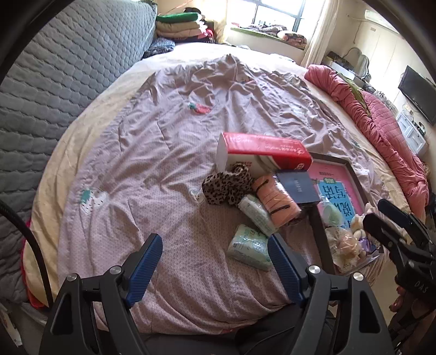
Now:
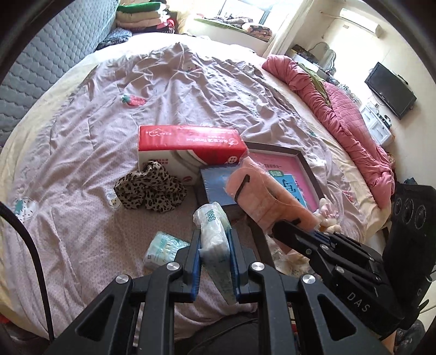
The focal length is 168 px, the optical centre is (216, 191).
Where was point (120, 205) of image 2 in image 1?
[204, 200]
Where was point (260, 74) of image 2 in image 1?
[305, 85]
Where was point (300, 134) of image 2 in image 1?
[346, 145]
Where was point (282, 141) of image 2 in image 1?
[332, 151]
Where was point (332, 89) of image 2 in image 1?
[370, 98]
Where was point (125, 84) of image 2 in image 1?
[187, 92]
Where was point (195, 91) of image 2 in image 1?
[254, 103]
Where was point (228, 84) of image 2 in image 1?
[280, 96]
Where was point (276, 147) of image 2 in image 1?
[329, 157]
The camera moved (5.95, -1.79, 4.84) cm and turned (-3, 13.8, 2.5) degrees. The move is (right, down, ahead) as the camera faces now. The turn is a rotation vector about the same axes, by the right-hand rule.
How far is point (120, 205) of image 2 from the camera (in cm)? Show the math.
Same point in image 1: (204, 200)
Lens distortion: too large to triangulate
Depth ~ 23.1 cm
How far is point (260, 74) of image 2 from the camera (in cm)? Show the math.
Same point in image 1: (305, 85)
Lens distortion: too large to triangulate
Depth ~ 79.9 cm
